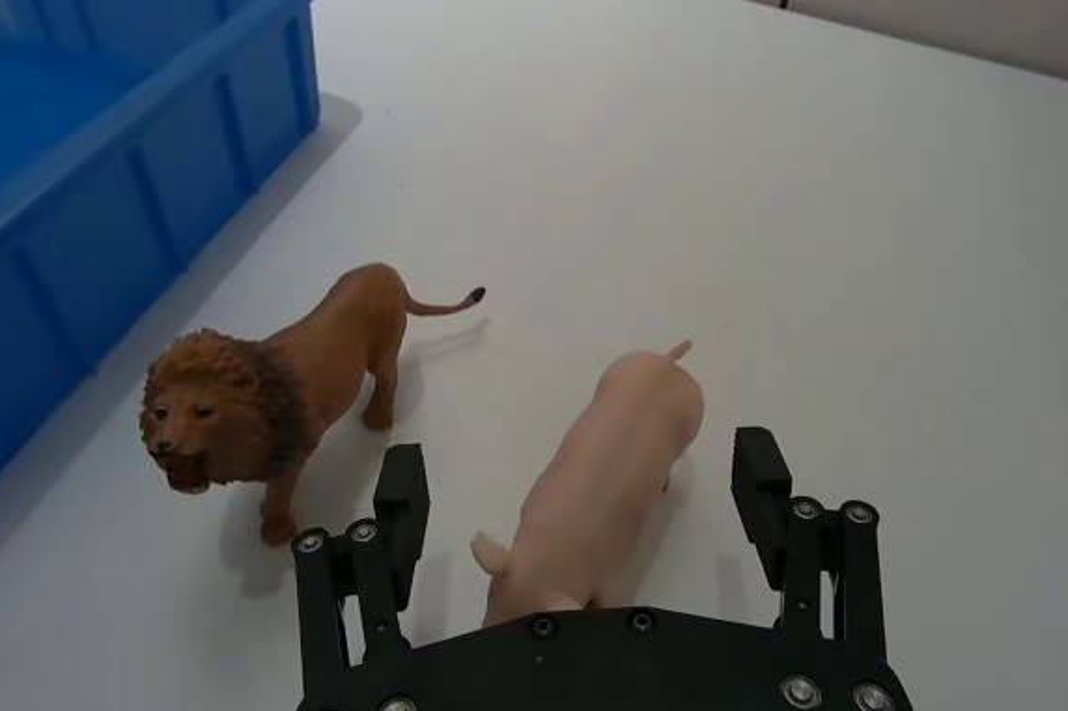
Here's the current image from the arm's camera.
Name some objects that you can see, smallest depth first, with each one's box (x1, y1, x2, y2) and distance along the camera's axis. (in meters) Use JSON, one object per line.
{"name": "brown lion figurine", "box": [140, 263, 485, 545], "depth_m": 0.150}
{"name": "pink pig figurine", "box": [471, 340, 704, 627], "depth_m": 0.168}

